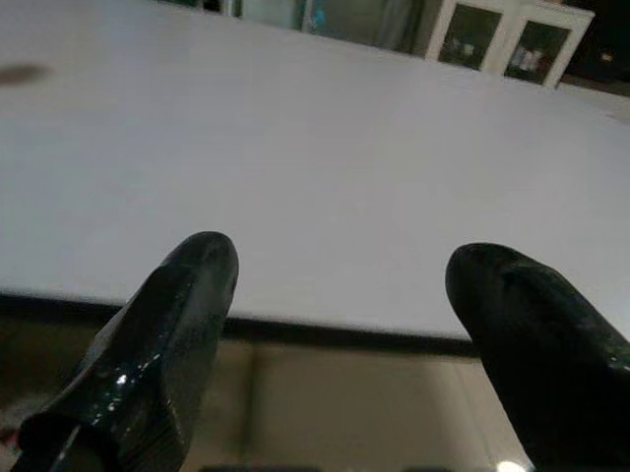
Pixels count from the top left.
Operator: How far does the spot at pixel column 91, row 290 lie from the point of view of this shot, in mm? Roughly is fine. Use a full sentence.
Robot: The distance between the lens and the spot at pixel column 91, row 290 is 168 millimetres.
Operator: What distance is the spot at pixel column 511, row 255 from the camera at, in mm? Roughly is fine. Use a full sentence.
Robot: From the lens, the spot at pixel column 511, row 255 is about 84 millimetres away.
Operator: Pick the farther one: the spot at pixel column 466, row 318 or the spot at pixel column 539, row 420. Use a full sentence.
Robot: Measured from the camera, the farther of the spot at pixel column 466, row 318 and the spot at pixel column 539, row 420 is the spot at pixel column 466, row 318.
